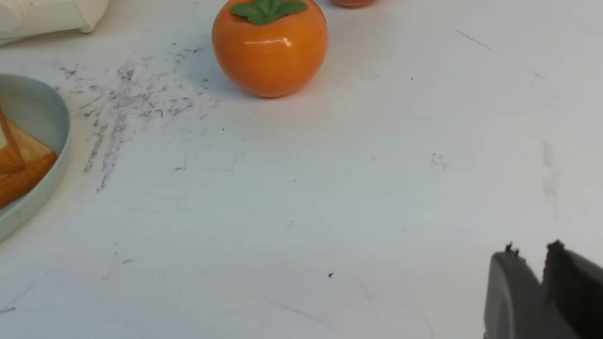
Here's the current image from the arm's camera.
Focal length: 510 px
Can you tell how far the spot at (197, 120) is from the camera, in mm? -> 361 mm
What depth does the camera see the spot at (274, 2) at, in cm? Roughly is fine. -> 36 cm
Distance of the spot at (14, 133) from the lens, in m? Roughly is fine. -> 0.33 m
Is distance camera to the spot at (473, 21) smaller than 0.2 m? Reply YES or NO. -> NO
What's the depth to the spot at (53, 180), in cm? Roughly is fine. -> 31 cm
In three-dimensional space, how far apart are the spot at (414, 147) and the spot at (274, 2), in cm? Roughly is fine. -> 14 cm
